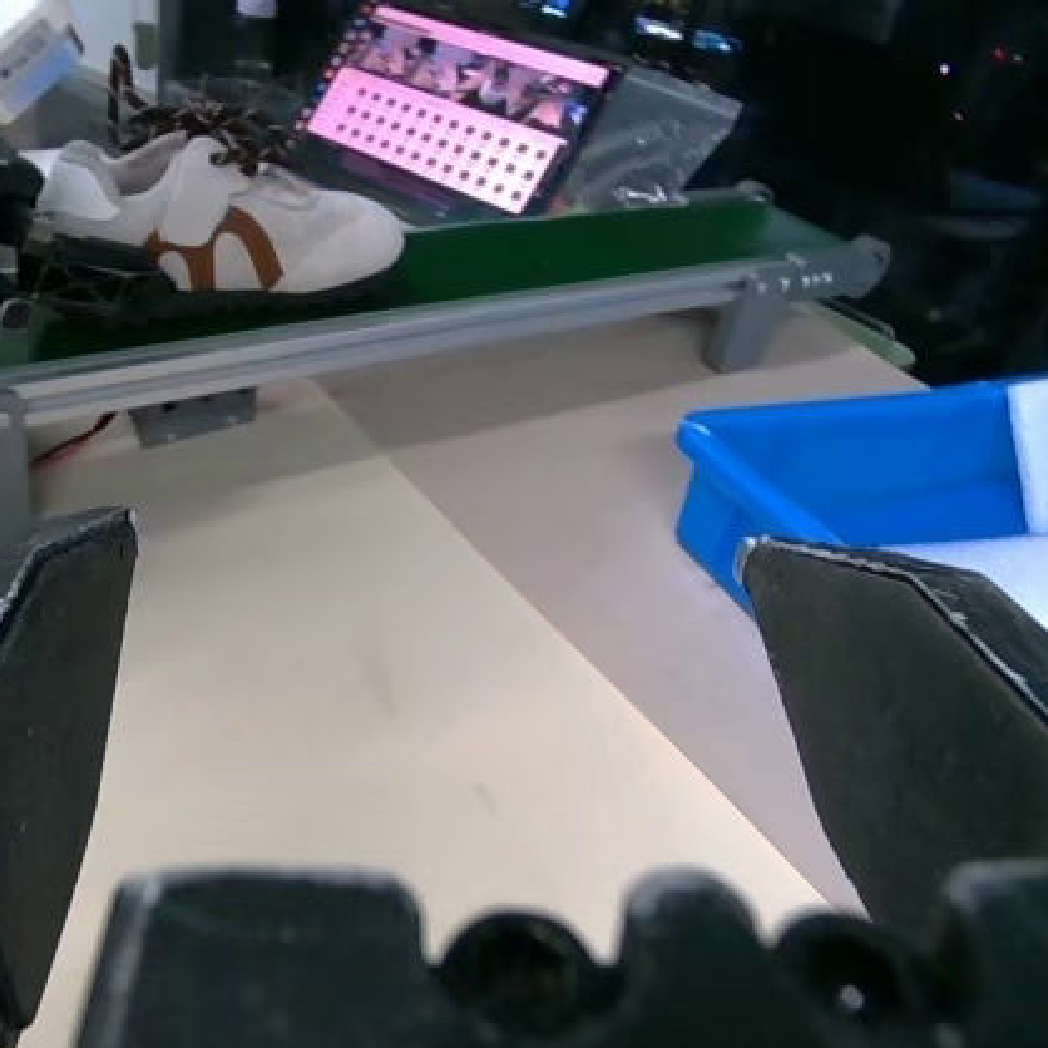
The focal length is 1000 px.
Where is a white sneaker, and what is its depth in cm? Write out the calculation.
Position in the image: (219, 226)
Edge pixels: (181, 290), (233, 157)
Size in the image = sqrt((233 - 181)^2 + (290 - 157)^2) = 143 px
Actual size: about 5.7 cm
Depth = focal length * actual size / size in the image = 1000 * 5.7 / 143 = 39.9 cm
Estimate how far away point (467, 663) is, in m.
0.38
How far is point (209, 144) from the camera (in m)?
0.39
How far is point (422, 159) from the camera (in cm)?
92.2
